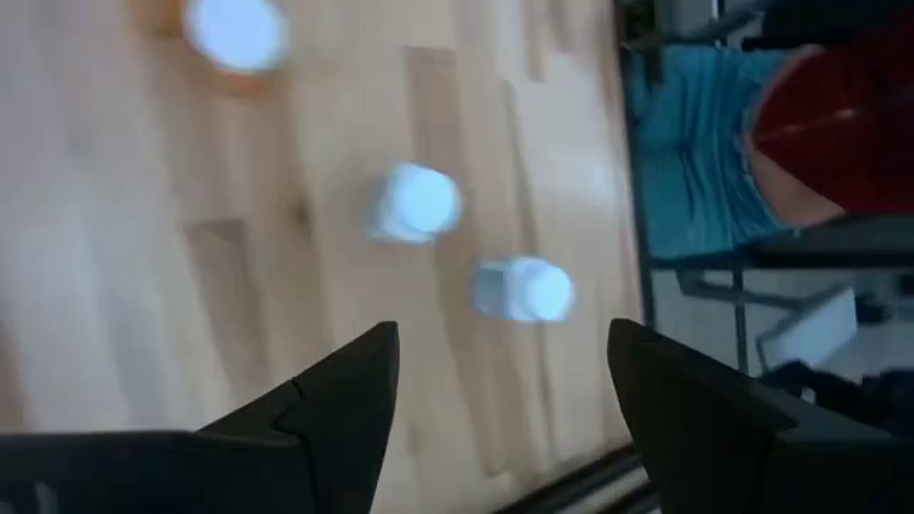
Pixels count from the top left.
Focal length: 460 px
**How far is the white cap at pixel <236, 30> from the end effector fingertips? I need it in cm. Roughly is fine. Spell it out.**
twenty-four centimetres

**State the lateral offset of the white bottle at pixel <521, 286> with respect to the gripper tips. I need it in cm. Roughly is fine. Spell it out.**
three centimetres right

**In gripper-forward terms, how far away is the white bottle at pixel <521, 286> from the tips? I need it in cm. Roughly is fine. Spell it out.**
twenty-one centimetres

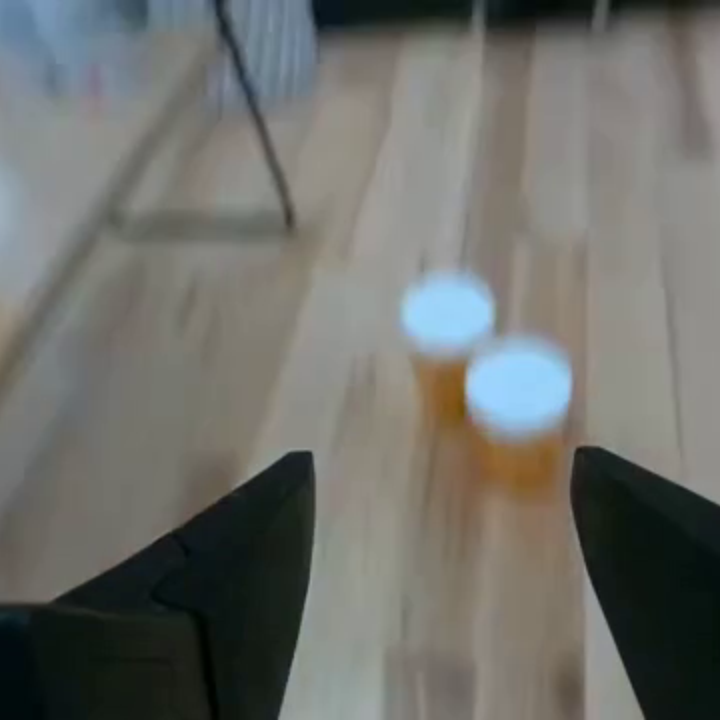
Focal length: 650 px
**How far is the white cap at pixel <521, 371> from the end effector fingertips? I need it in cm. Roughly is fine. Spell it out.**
eighteen centimetres

